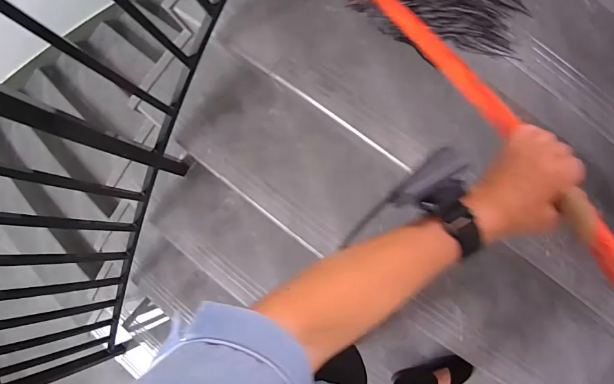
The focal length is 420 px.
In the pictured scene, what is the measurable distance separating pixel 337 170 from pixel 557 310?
0.672 metres

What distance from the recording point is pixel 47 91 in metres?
2.316

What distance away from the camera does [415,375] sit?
103.8 centimetres

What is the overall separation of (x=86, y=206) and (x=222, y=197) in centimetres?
131.6

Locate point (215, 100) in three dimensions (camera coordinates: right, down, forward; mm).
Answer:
(-253, -248, 1119)

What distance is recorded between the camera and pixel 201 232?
1.251m

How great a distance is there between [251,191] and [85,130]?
17.93 inches

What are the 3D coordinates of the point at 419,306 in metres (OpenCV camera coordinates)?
(0.267, 0.280, 0.974)

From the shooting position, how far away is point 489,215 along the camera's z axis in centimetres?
32.6

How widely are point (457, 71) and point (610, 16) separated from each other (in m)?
0.523

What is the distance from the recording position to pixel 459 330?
95.2 centimetres

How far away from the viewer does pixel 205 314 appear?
270 millimetres

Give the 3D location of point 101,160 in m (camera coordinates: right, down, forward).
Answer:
(-1.055, -0.148, 1.972)

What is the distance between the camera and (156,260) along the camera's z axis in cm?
138.0

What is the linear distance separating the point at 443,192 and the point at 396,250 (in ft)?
0.207

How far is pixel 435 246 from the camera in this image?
0.316 meters

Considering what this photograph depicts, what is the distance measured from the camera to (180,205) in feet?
4.101
